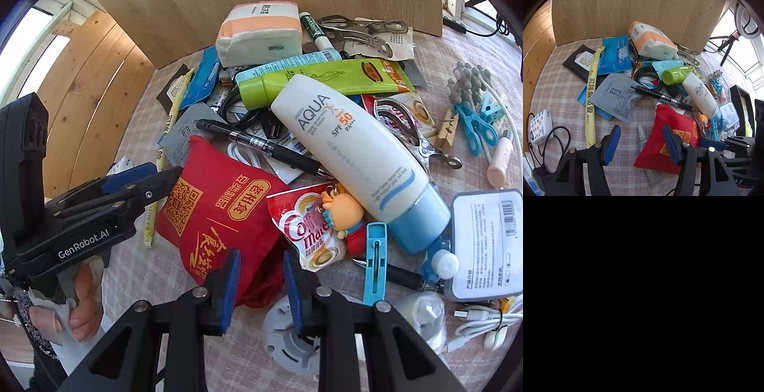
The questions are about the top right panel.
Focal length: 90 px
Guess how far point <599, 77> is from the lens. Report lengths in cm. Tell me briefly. Relative to the camera, point <599, 77> sits at a depth of 15.2 cm.
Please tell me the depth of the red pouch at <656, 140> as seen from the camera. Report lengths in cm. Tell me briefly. The distance from the camera to the red pouch at <656, 140> is 11.6 cm.
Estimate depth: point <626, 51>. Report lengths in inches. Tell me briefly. From the lens, point <626, 51> is about 6.5 in away.
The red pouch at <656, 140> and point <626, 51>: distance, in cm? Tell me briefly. Taking depth into account, the red pouch at <656, 140> and point <626, 51> are 17.1 cm apart.
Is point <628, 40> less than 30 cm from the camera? Yes
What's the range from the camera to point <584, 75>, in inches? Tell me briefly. The range from the camera to point <584, 75> is 5.8 in.
